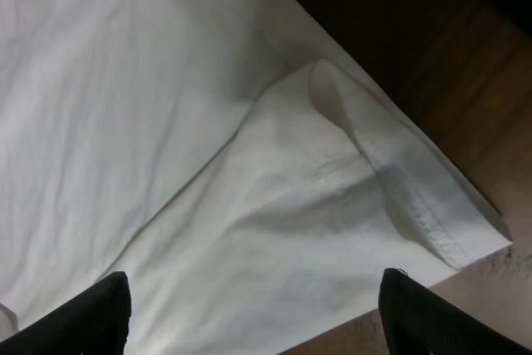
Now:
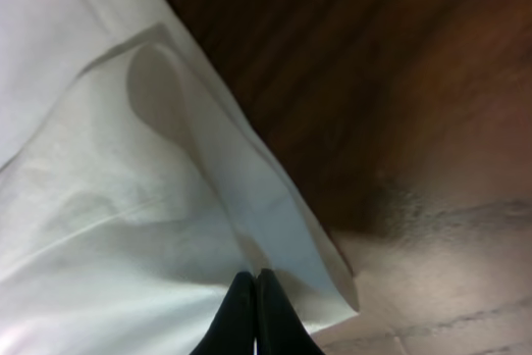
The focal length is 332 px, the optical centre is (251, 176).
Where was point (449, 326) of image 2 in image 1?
out of view
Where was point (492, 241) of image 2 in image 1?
out of view
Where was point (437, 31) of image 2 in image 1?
[511, 124]
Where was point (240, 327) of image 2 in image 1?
on the gripper
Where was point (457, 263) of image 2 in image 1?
out of view
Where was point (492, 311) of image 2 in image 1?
out of view
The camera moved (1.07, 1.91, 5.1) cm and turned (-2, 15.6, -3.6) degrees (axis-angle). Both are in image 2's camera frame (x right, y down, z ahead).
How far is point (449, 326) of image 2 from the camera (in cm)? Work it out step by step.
In image 1: out of view, so can't triangulate
Depth: about 10.1 cm
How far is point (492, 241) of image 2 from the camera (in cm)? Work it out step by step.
In image 1: out of view, so can't triangulate
Depth: about 9.2 cm
